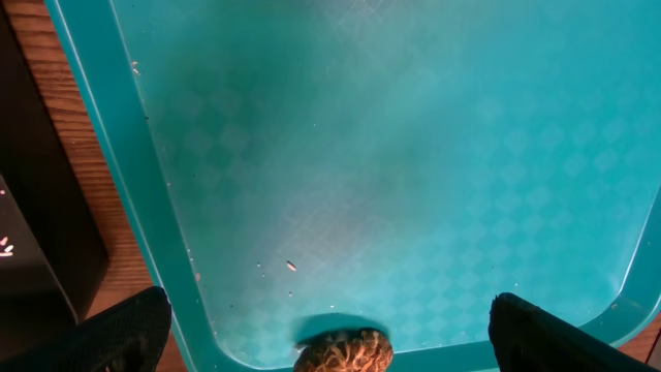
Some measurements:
Question: What's the depth of the point at [145, 195] in this frame, in cm?
Answer: About 15.9 centimetres

Question: What's the depth to the point at [75, 264], in cm?
Answer: About 15.6 centimetres

Question: Tell me how far it is between the point at [145, 195] and the point at [75, 264]. In cm, please.
Answer: About 4.5 centimetres

Question: At what distance from the camera does the point at [269, 250] appear, in cm?
Answer: About 18.8 centimetres

Question: So how far away from us is the point at [334, 23] in this picture, in cm?
Answer: About 14.2 centimetres

Question: what is distance of the point at [26, 222] to the camera
In cm, please.
Answer: About 13.3 centimetres

Question: Compute the depth of the point at [326, 34] in camera coordinates. In cm, please.
Answer: About 14.4 centimetres

